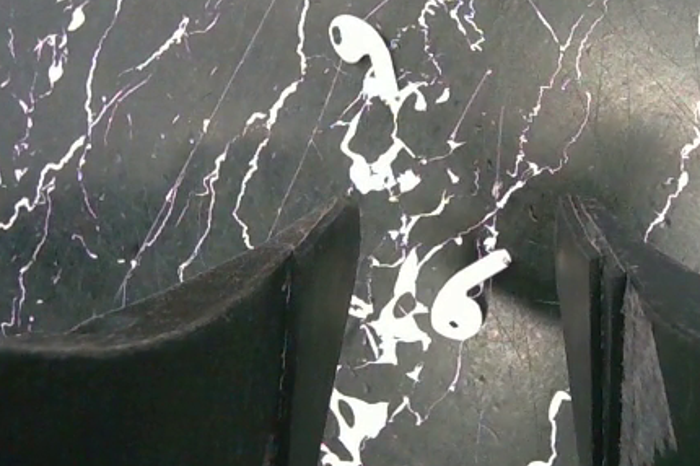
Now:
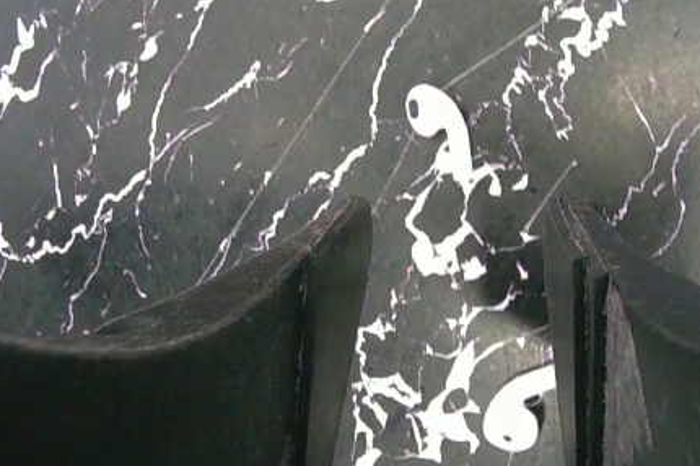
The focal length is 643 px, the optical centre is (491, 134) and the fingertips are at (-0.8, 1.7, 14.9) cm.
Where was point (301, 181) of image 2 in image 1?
[239, 124]
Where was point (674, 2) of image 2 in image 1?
out of view
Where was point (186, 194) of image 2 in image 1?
[127, 152]
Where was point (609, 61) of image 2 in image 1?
out of view
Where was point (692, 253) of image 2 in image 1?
[601, 137]
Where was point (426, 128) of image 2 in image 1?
[351, 54]
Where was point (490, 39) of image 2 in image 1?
out of view
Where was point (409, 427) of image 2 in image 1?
[364, 337]
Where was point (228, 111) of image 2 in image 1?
[161, 68]
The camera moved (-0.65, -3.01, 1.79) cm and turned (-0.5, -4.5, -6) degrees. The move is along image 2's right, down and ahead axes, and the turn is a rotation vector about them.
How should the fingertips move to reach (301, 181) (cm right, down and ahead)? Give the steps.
In image 1: (239, 124)
Lens distortion: small
With the camera's turn undone = (239, 124) rotated by (0.5, 4.5, 6) degrees = (298, 96)
Disparity in y = 96 - 181 = -85 px
Pixels from centre = 96 - 134 = -38 px
Depth = (focal length × move down - pixels from centre × move ahead) / disparity = (643 × (-3.01) - (-38) × 1.79) / (-85) = (-1935.43 - (-68.02)) / (-85) = -1867.41 / (-85) = 22.0 cm
Right of the camera = (x - centre x) × depth / focal length = (301 - 491) × 22.0 / 643 = -6.5 cm
Down from the camera = (y - centre y) × depth / focal length = (181 - 134) × 22.0 / 643 = 1.6 cm
Offset = (right, down, depth) - fingertips = (-6.5, 1.6, 22.0) - (-0.8, 1.7, 14.9) = (-5.7, -0.1, 7.1) cm
Between the fingers? no
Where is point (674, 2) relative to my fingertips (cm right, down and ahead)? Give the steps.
In image 1: out of view, so can't triangulate
Depth by eye ≈ 18.5 cm
Right of the camera = (x - centre x) × depth / focal length = (674 - 491) × 18.5 / 643 = 5.3 cm
Down from the camera = (y - centre y) × depth / focal length = (2 - 134) × 18.5 / 643 = -3.8 cm
Offset = (right, down, depth) - fingertips = (5.3, -3.8, 18.5) - (-0.8, 1.7, 14.9) = (6.1, -5.5, 3.6) cm
Between the fingers? no
